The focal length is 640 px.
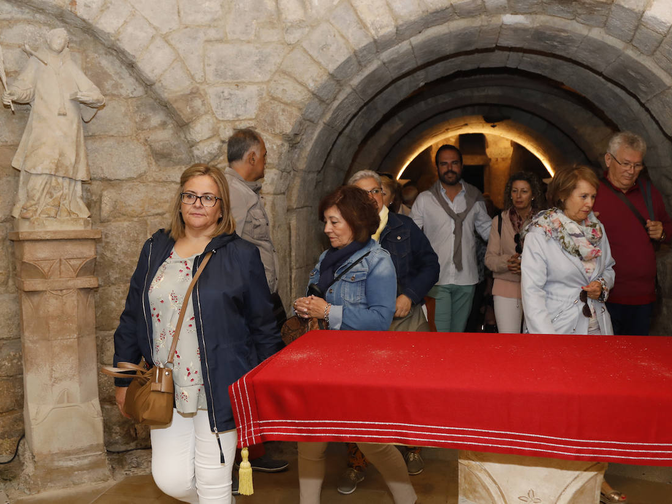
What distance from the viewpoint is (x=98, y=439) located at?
355 cm

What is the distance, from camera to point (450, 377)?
6.03ft

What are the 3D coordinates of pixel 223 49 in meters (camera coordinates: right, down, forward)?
(-0.65, -1.17, 3.70)

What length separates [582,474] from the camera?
1868mm

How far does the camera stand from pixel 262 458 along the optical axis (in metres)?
3.52

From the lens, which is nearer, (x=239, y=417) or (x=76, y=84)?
(x=239, y=417)

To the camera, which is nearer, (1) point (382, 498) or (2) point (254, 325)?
(2) point (254, 325)

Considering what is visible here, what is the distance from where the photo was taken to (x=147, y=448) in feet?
12.8

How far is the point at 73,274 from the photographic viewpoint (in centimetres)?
353

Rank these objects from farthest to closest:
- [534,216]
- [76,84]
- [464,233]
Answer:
[464,233] > [76,84] > [534,216]

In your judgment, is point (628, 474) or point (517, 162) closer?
point (628, 474)

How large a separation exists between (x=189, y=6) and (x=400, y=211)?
2.22 metres

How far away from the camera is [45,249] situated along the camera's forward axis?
347cm

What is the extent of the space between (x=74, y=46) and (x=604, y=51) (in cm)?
316

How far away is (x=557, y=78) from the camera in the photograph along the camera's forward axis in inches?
195

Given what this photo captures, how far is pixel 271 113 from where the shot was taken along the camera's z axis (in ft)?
12.4

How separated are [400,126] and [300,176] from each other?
141 inches

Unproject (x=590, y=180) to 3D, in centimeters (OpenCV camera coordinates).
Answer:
(111, -31, 277)

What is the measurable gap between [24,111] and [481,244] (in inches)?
126

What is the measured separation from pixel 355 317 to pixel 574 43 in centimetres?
248

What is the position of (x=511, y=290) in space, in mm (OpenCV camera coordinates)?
(1057, 235, 3848)

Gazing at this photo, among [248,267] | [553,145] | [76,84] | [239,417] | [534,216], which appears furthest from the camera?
[553,145]

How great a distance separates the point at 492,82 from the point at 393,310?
545 centimetres
